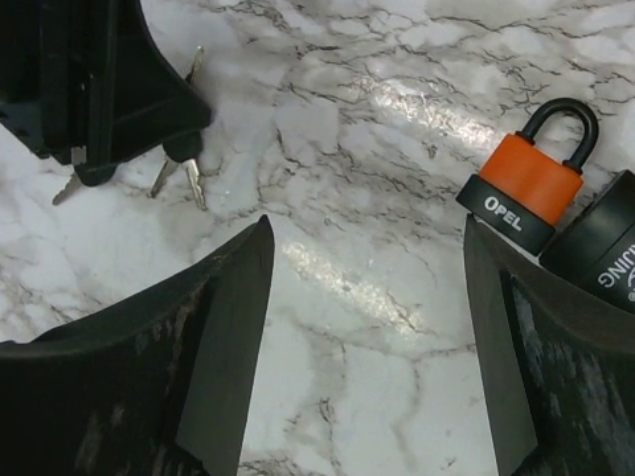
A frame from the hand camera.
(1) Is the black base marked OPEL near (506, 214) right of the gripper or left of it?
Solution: right
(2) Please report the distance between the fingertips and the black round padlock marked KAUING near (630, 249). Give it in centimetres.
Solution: 12.7 centimetres
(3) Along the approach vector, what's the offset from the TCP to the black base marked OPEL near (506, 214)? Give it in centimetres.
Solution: 5.3 centimetres
